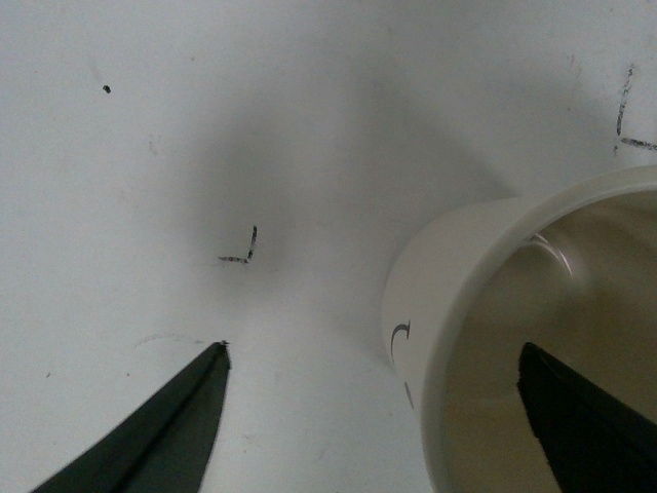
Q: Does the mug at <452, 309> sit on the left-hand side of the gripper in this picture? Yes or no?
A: No.
